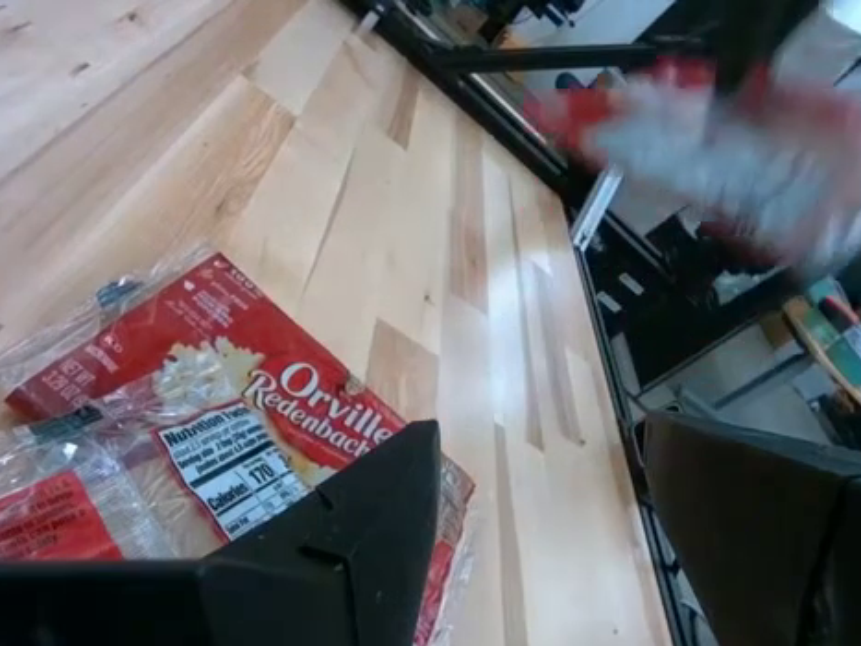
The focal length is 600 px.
side-to-side offset of the popcorn bag at (240, 414) from fingertips
Use inches. 3.7 to the left
Is the popcorn bag at (240, 414) beyond where the jaws end up after a 2.1 inches advance along their pointing direction? Return a boolean. true
